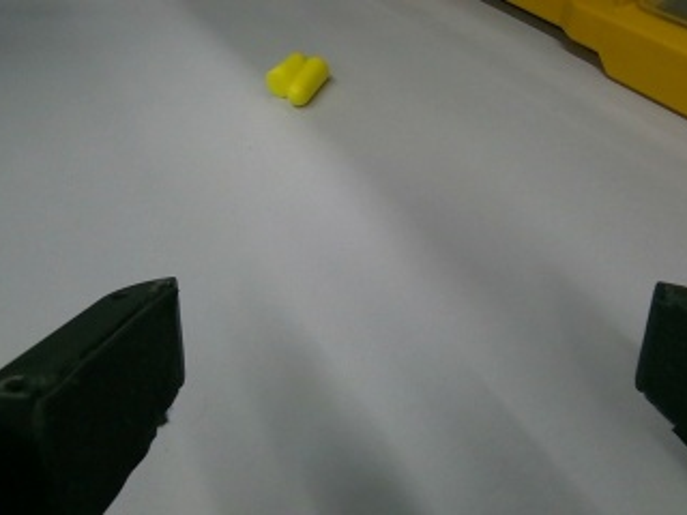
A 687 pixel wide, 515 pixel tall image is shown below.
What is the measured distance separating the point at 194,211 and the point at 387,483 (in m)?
0.124

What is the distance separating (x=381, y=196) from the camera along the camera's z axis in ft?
0.586

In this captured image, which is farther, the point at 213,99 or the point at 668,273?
the point at 213,99

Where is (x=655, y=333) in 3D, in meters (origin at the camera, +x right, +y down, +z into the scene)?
(0.058, 0.014, 0.084)

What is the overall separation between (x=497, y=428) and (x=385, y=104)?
14.7 cm

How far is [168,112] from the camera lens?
0.746ft

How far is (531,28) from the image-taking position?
233mm

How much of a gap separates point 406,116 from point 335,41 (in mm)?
75

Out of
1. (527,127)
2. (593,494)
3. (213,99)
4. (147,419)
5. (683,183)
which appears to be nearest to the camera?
(147,419)

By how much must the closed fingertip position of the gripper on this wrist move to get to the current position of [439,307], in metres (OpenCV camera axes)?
(0.017, 0.010, 0.036)

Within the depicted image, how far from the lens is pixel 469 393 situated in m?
0.130

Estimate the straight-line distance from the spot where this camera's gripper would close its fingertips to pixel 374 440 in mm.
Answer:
46

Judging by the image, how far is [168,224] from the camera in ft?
0.604

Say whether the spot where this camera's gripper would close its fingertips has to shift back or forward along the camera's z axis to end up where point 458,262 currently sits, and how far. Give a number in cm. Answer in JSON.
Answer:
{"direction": "forward", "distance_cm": 4.5}

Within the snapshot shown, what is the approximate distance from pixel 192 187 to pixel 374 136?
0.079 m

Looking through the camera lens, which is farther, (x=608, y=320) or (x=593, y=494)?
(x=608, y=320)

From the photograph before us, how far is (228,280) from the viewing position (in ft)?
0.540

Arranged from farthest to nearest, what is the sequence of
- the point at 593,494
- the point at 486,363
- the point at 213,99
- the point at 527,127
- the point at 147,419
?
the point at 213,99, the point at 527,127, the point at 486,363, the point at 593,494, the point at 147,419

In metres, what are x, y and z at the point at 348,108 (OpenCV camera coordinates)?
(0.003, -0.068, 0.213)

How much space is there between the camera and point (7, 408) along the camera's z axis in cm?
5.3

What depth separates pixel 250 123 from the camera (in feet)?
0.706

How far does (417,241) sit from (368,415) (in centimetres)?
6.3

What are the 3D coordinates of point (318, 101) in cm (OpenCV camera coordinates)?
(-1.1, -7.3, 21.9)

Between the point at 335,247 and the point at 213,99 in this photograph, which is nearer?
the point at 335,247

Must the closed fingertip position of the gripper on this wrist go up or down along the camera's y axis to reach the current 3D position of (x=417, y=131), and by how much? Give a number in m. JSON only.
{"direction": "up", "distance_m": 0.060}

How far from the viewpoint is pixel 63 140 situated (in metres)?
0.225

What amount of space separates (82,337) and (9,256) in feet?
0.496
